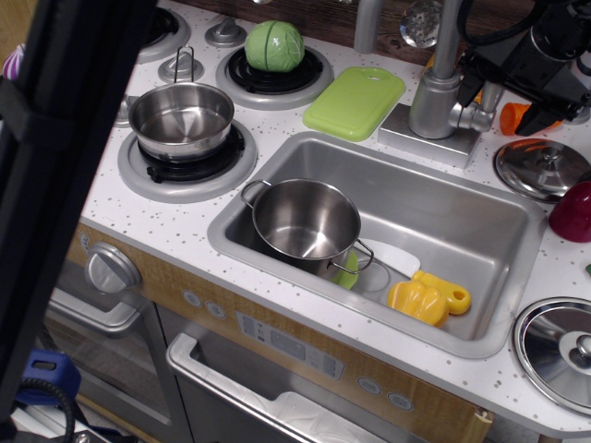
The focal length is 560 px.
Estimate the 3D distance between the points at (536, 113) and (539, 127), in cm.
1.2
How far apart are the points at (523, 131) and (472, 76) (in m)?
0.074
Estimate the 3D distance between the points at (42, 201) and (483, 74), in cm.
38.5
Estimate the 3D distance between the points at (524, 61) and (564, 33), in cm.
4.2
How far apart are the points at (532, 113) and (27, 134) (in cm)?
43.5
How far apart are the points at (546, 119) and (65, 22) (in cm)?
41.0
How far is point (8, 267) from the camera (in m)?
0.156
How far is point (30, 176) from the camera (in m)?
0.146
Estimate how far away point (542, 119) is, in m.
0.453
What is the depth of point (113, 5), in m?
0.136
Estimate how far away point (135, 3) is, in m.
0.139
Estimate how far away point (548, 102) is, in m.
0.445
